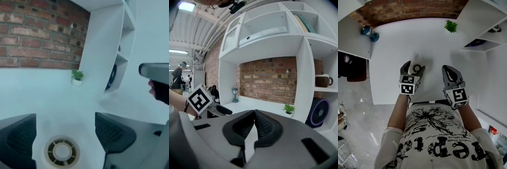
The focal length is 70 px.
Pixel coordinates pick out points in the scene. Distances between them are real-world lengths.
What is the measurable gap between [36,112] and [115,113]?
14.02 inches

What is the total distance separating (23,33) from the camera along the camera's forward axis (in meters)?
0.264

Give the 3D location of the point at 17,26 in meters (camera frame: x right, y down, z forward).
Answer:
(-0.337, -0.310, 0.222)

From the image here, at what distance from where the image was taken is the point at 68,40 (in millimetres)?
485

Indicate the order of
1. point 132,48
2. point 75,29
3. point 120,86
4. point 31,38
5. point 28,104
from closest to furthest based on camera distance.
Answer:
point 28,104 < point 31,38 < point 75,29 < point 132,48 < point 120,86

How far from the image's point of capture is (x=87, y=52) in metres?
0.473

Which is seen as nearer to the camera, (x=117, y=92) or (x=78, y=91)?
(x=78, y=91)

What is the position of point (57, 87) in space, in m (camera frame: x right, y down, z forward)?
(-0.154, 0.016, 0.416)

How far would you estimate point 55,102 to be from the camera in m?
0.301

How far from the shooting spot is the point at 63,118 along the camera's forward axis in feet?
0.811

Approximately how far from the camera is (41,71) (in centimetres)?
36.9

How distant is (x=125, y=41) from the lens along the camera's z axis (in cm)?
54.7

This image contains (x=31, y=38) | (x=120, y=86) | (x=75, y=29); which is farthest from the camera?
(x=120, y=86)

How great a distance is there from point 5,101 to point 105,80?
1.571 feet

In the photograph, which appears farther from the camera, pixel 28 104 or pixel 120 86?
pixel 120 86

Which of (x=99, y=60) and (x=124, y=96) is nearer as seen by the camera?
(x=99, y=60)

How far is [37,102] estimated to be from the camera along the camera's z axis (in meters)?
0.259

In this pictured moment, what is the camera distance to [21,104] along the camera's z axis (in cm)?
21.7

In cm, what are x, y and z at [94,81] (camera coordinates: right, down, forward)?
(6.1, -2.1, 46.5)

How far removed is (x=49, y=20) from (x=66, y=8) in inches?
6.57

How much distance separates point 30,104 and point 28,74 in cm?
18.3

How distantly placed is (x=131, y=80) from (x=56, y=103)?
627mm

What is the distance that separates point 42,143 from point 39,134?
0.028m
